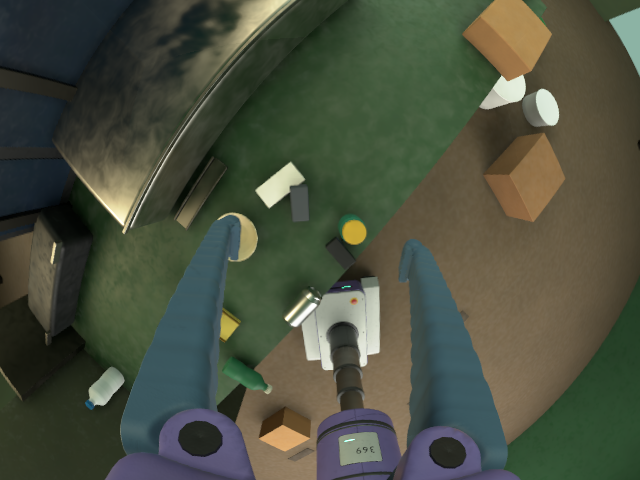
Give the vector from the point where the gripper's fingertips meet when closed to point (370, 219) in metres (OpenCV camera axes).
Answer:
(0.136, -0.063, 0.389)

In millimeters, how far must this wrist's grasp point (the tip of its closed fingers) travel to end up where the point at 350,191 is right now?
405

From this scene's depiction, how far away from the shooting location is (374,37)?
0.57 meters

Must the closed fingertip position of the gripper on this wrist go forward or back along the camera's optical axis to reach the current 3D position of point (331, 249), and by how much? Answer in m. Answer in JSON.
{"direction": "forward", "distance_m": 0.376}

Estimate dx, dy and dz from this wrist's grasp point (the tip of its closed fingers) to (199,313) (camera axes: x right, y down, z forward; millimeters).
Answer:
(-50, 22, -210)

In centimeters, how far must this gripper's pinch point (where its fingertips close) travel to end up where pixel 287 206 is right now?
40.4

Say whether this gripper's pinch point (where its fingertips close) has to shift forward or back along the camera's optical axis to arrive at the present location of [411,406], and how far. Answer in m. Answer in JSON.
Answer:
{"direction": "back", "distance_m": 0.217}

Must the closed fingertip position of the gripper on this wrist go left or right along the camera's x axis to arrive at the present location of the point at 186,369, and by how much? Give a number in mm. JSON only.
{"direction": "left", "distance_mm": 40}

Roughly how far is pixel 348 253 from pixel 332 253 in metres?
0.04

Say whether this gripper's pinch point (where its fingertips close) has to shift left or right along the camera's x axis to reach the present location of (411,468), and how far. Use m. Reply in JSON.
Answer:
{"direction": "right", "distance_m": 0.017}

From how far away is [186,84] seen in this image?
1.401 ft

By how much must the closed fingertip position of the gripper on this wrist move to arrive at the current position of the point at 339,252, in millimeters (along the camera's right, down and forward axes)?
(50, 26, 378)

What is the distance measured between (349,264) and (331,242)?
7.8 cm

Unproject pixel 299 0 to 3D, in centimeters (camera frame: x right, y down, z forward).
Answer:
(-4.5, -52.0, 38.9)

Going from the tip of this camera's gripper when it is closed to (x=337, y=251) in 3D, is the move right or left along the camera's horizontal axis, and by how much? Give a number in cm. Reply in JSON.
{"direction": "right", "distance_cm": 4.5}

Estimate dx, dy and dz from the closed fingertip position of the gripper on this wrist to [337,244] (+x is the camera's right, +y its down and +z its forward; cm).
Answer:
(4.4, 0.5, 37.3)

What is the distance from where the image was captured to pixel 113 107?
0.43 metres

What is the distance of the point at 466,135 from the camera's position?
4.718ft

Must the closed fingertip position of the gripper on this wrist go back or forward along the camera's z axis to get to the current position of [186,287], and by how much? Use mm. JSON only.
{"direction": "back", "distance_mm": 192}

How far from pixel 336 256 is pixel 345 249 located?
3.0 cm
